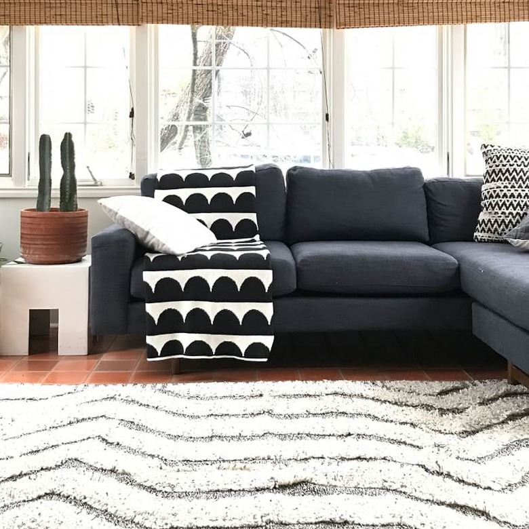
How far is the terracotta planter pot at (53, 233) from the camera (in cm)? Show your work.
Endpoints: (19, 236), (87, 236)
Real size ≈ 34.2 cm
Size in the image = 87 − 19 = 68 px
Focal length ≈ 630 px
Depth = focal length × real size / size in the image = 630 × 34.2 / 68 = 316.9 cm
